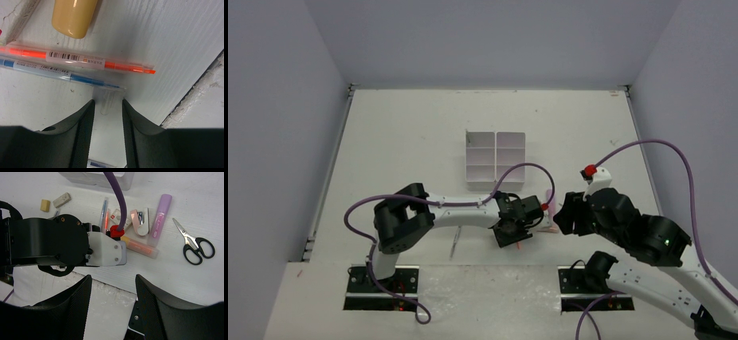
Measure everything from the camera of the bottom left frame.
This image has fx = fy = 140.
Tell me the along-axis distance from the gripper's tips to the pink marker seen at x=159, y=221. Measure in inches.
7.0

Please say distance from gripper finger tip until the orange marker seen at x=140, y=247. Measure in inches.
7.3

Verify: TCP axis passes within 2in of the pink marker seen at x=159, y=221.
No.

